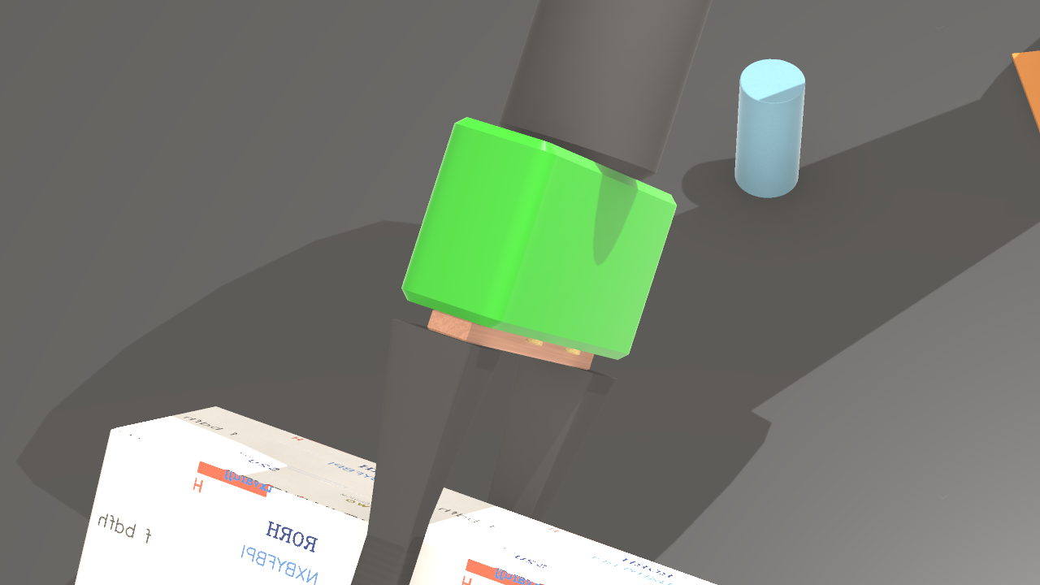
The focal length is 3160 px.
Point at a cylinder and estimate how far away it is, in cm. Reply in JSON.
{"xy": [769, 127], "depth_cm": 125.2}
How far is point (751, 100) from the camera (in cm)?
124.6
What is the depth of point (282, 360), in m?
1.223
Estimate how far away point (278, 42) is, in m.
1.348
